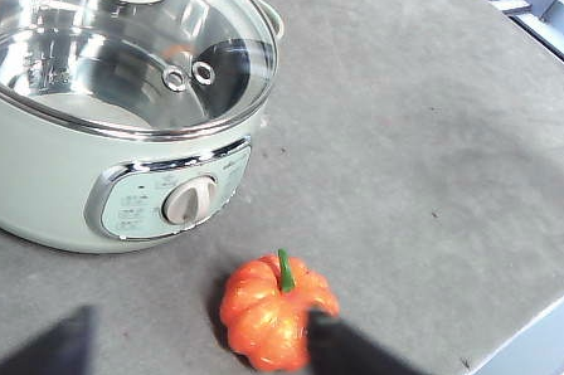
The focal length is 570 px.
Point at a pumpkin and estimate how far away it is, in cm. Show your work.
Position in the image: (277, 312)
Edges: (244, 357), (303, 263)
Apparent size = √((303 - 244)² + (357 - 263)²) = 111 px
Real size ≈ 8.1 cm
Depth = focal length × real size / apparent size = 570 × 8.1 / 111 = 41.6 cm
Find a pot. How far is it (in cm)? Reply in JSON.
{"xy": [67, 145], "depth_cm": 32.3}
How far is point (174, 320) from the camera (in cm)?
41.1
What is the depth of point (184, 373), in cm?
38.8
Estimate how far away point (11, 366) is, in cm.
9.9
